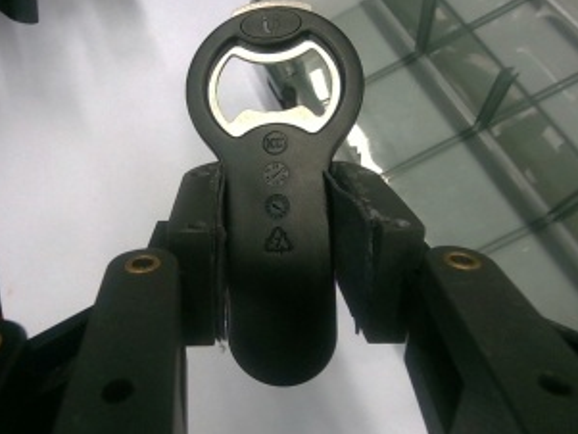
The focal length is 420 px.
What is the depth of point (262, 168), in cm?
9.4
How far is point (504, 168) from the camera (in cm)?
17.8
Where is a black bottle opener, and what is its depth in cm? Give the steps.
Position in the image: (273, 146)
Opposite edges: (274, 4), (274, 383)
Apparent size = 383 - 4 = 379 px
True size ≈ 8.6 cm
Depth = focal length × true size / apparent size = 420 × 8.6 / 379 = 9.5 cm
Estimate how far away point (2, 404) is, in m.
0.052
